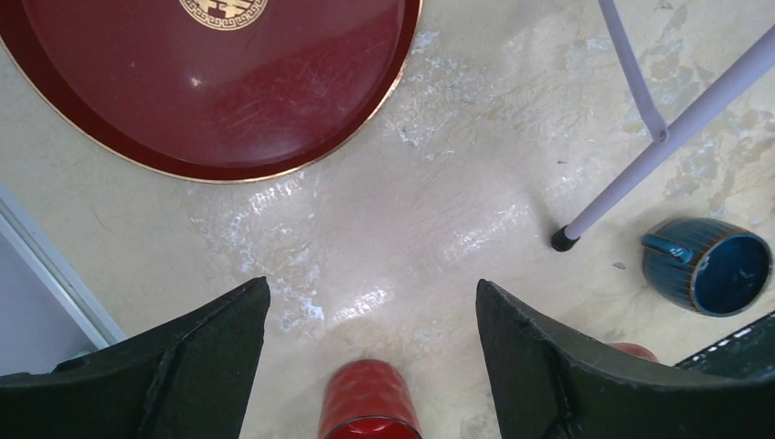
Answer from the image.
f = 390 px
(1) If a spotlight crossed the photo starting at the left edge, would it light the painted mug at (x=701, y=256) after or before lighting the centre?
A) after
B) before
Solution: A
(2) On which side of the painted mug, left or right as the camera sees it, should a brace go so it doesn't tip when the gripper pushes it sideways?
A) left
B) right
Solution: B
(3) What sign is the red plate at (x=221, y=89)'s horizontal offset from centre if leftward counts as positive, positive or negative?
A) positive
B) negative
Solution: A
